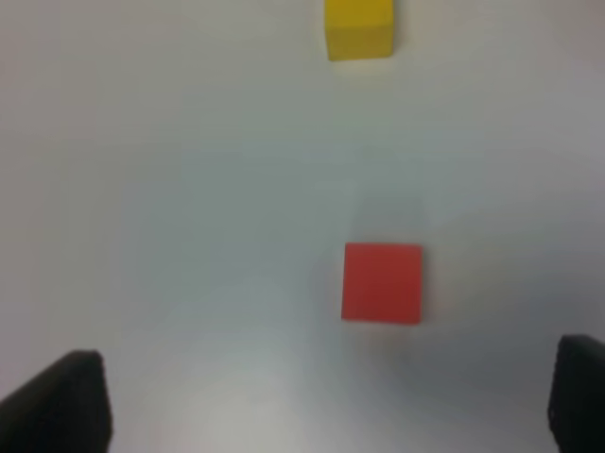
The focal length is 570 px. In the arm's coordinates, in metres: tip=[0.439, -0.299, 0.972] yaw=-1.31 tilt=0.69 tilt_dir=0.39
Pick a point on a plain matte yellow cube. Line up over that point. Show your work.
Plain matte yellow cube: at (371, 41)
Where the gripper would land: (335, 386)
Gap right in the picture ≈ 0.023 m
Gap up in the picture ≈ 0.183 m
Picture right, in the arm's axes = (cos(yaw), sin(yaw)) = (cos(-1.31), sin(-1.31)) = (0.258, -0.966)
Picture up, in the arm's axes = (-sin(yaw), cos(yaw)) = (0.966, 0.258)
Move = gap right × picture right + gap up × picture up = 0.023 × (0.258, -0.966) + 0.183 × (0.966, 0.258) = (0.183, 0.025) m
New position = tip + move = (0.439, -0.299) + (0.183, 0.025) = (0.622, -0.274) m
Distance to move = √(0.183² + 0.025²) = 0.185 m
Lined up already (within 0.02 m)? 0.185 ≥ 0.02, so no
